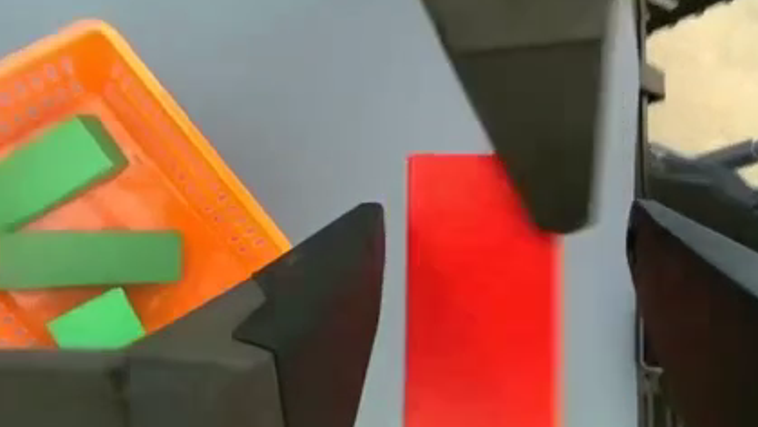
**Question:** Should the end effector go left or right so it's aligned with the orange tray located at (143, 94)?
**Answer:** left

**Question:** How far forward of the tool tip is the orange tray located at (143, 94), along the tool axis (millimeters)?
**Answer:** approx. 160 millimetres

